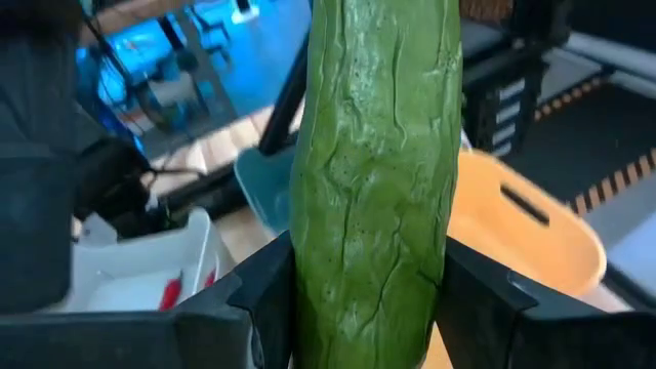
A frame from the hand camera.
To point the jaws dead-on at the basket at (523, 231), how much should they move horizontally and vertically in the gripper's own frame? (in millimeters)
Right by 146 millimeters, down by 69 millimeters.

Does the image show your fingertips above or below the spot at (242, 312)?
Above.

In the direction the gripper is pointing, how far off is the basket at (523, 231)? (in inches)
5.7 inches.

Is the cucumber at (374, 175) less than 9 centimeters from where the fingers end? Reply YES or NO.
YES.

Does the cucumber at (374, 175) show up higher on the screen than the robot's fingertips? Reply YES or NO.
YES.

